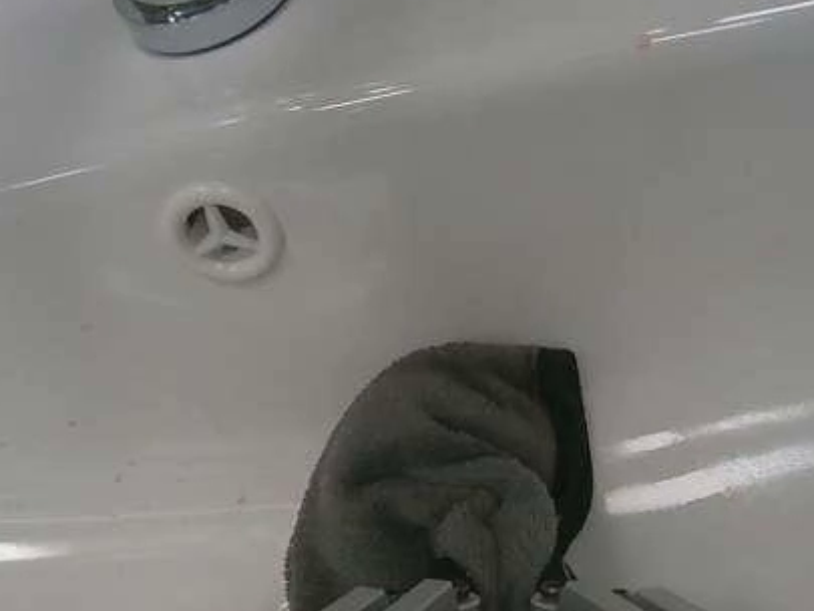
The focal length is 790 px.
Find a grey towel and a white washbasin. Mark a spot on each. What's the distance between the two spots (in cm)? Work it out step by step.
Grey towel: at (455, 465), depth ≈ 20.1 cm
White washbasin: at (762, 155), depth ≈ 16.5 cm
Difference in the image plane ≈ 9.5 cm
Depth difference = 20.1 − 16.5 = 3.6 cm
Straight-line distance = √(difference in the image plane² + depth difference²) = √(9.5² + 3.6²) = 10.2 cm
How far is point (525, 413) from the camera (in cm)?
21.1
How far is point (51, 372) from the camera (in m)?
0.219
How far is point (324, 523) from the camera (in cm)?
20.0
